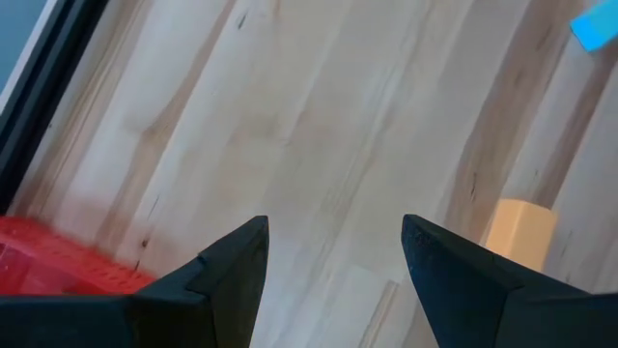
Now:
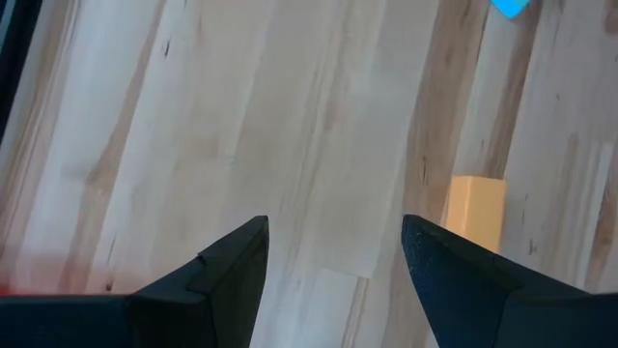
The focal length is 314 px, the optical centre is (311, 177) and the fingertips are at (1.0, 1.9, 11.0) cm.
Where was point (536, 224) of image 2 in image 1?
[576, 262]
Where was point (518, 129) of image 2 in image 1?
[575, 164]
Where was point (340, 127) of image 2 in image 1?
[397, 130]
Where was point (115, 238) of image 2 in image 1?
[159, 197]
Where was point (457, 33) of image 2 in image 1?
[531, 56]
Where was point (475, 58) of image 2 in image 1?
[545, 85]
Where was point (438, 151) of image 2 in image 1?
[491, 170]
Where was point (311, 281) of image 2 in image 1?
[340, 277]
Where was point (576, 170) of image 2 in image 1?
out of view
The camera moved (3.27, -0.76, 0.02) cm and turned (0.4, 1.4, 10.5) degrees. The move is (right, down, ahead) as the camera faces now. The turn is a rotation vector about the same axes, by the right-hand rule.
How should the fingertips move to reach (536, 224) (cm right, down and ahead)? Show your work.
Same point in image 1: (576, 262)
Lens distortion: small
With the camera's turn undone = (576, 262) rotated by (-0.4, -1.4, -10.5) degrees = (574, 214)
Shift in x = 574 - 536 = 38 px
Pixels from centre = 574 - 311 = 263 px
Depth = (focal length * move right - pixels from centre * move ahead) / shift = (314 * 3.27 - 263 * 0.02) / 38 = (1026.78 - 5.26) / 38 = 1021.52 / 38 = 26.9 cm
Right of the camera: about 19.6 cm
Down from the camera: about 4.1 cm
From the fingertips = (right, down, depth) - fingertips = (19.6, 4.1, 26.9) - (1.0, 1.9, 11.0) = (18.6, 2.2, 15.9) cm
If I closed now, would that point be between the fingertips? no
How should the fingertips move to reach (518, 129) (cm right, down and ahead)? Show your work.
Same point in image 1: (575, 164)
Lens distortion: small
With the camera's turn undone = (575, 164) rotated by (-0.4, -1.4, -10.5) degrees = (556, 120)
Shift in x = 556 - 518 = 38 px
Pixels from centre = 556 - 311 = 245 px
Depth = (focal length * move right - pixels from centre * move ahead) / shift = (314 * 3.27 - 245 * 0.02) / 38 = (1026.78 - 4.9) / 38 = 1021.88 / 38 = 26.9 cm
Right of the camera: about 18.0 cm
Down from the camera: about -4.2 cm
From the fingertips = (right, down, depth) - fingertips = (18.0, -4.2, 26.9) - (1.0, 1.9, 11.0) = (17.0, -6.1, 15.9) cm
If I closed now, would that point be between the fingertips? no
